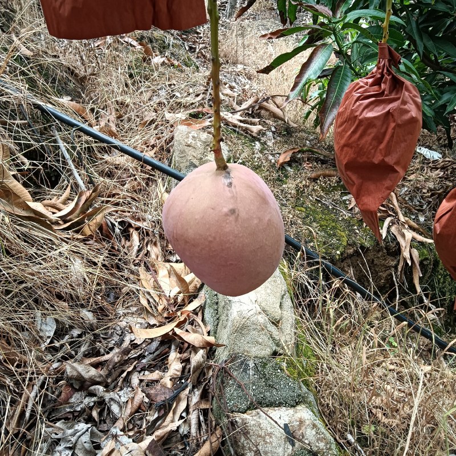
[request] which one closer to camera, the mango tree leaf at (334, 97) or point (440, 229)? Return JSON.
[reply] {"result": "point (440, 229)"}
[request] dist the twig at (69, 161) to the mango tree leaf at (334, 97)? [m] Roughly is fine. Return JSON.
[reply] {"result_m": 0.63}
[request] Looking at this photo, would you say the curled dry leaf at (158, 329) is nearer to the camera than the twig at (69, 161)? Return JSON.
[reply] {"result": true}
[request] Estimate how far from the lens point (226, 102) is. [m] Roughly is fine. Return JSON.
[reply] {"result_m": 1.80}
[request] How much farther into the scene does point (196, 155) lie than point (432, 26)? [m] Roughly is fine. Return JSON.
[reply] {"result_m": 0.32}
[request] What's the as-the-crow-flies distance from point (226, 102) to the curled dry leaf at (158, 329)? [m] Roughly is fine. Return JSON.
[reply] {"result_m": 0.86}
